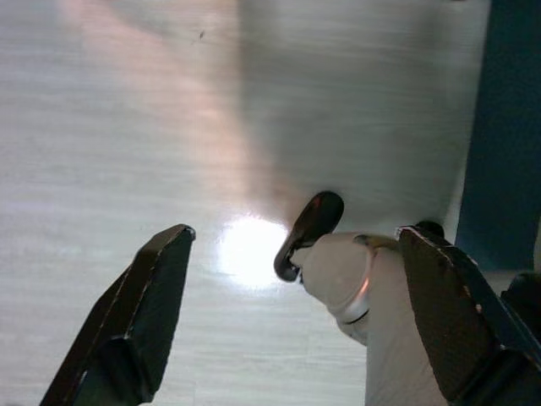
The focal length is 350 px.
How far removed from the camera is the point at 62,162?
0.634 metres

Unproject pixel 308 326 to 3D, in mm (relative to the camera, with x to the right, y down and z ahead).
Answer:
(74, 254, 689)

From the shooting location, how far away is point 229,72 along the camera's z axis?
0.628m

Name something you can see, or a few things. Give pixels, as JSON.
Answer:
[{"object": "pale wooden floor", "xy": [128, 127]}]

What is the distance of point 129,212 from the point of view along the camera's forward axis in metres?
0.650

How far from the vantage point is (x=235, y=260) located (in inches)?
25.97

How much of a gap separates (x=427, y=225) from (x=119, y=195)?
576 mm

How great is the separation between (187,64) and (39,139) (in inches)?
12.06

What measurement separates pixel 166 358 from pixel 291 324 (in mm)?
640

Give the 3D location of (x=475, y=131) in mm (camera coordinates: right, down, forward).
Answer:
(381, -128, 643)

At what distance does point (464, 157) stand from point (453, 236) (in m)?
0.151

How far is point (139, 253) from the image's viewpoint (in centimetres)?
8.4

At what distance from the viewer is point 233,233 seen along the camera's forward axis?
0.652 m

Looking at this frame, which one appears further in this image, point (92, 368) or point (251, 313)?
point (251, 313)

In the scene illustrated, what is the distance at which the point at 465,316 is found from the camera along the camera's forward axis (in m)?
0.075

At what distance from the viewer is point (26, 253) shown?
650 mm

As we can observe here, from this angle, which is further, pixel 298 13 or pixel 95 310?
pixel 298 13

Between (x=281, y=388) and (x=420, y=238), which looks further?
(x=281, y=388)
